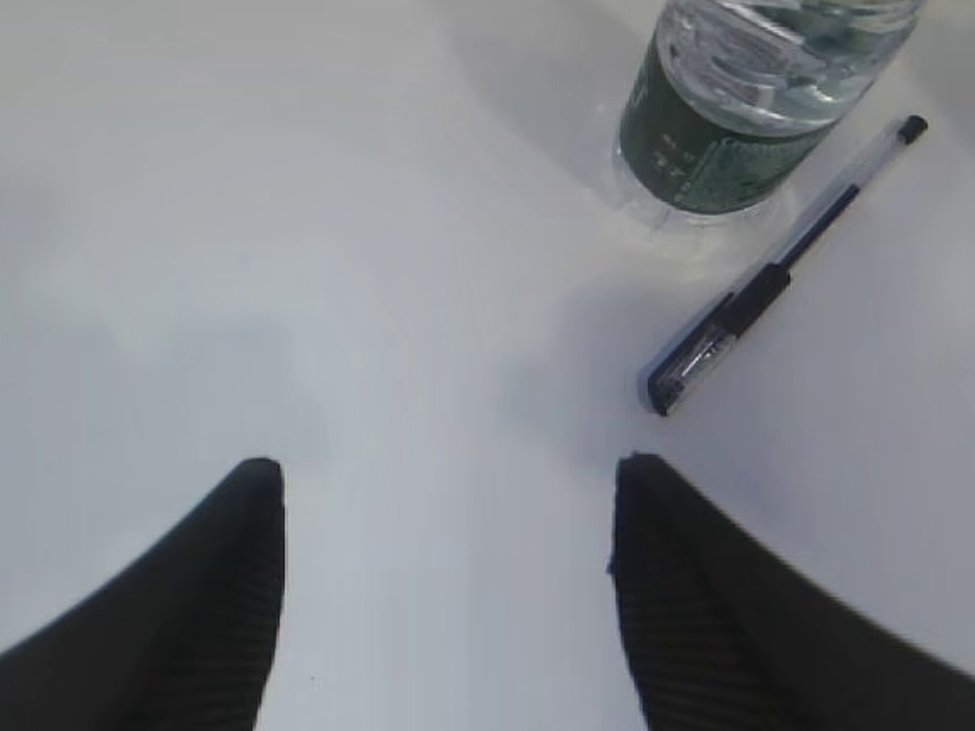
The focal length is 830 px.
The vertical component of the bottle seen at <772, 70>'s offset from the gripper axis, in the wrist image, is 5.0 cm up.
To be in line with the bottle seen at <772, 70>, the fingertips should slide 8.0 cm right.
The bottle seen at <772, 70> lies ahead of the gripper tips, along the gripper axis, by 11.2 cm.
